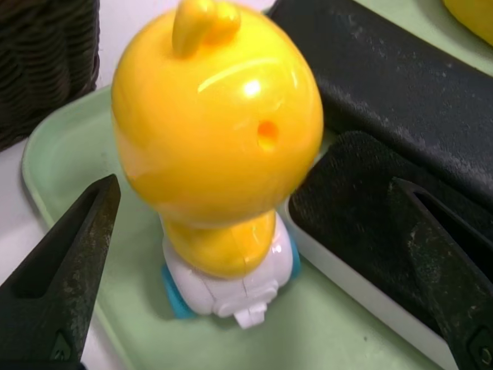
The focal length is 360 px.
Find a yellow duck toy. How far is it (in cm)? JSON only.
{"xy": [218, 118], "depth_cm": 6.8}
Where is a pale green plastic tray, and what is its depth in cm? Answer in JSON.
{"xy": [322, 346], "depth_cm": 15.4}
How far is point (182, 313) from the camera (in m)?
0.145
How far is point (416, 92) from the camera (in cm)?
16.9
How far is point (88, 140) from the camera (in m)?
0.200
